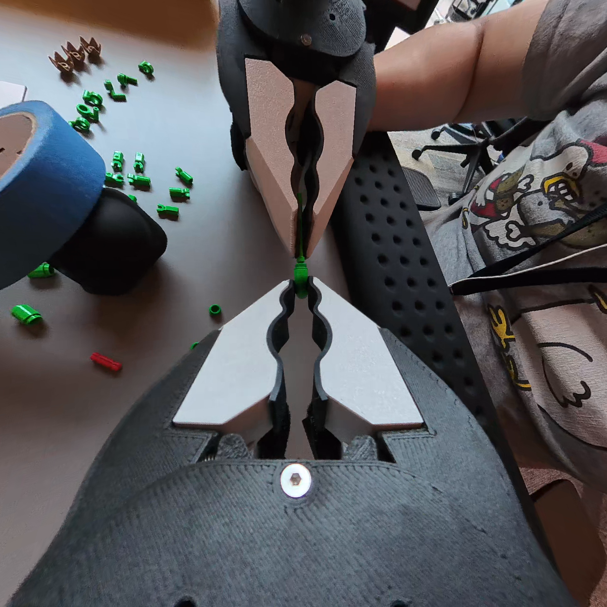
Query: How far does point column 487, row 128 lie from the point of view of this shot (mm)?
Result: 1455 mm
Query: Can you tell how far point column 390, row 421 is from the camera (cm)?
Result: 6.4 cm
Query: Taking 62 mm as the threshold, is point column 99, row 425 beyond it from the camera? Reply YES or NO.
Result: YES
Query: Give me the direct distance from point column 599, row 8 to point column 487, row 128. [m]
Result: 1.680 m
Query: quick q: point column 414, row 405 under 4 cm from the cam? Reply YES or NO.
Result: NO
